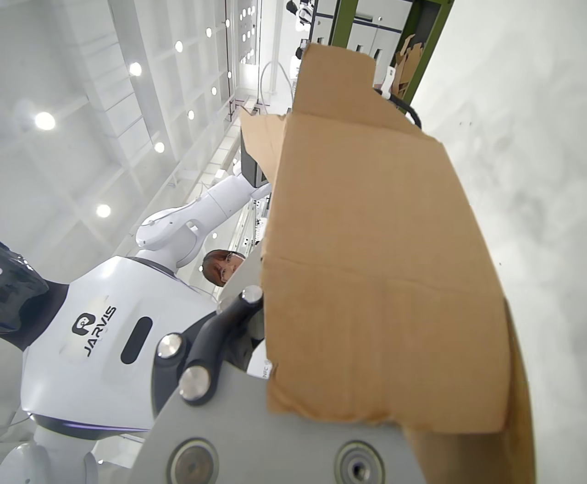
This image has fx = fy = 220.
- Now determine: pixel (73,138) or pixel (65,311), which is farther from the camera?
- Pixel (73,138).
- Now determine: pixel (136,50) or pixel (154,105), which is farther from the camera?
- Pixel (154,105).
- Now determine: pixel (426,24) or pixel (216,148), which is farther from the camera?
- Pixel (216,148).
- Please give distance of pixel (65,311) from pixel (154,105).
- 5.10 m.
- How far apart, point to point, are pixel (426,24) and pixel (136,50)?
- 4.90 m.
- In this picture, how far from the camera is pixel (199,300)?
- 0.42 m.
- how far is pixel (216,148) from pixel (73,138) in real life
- 3.48 m.
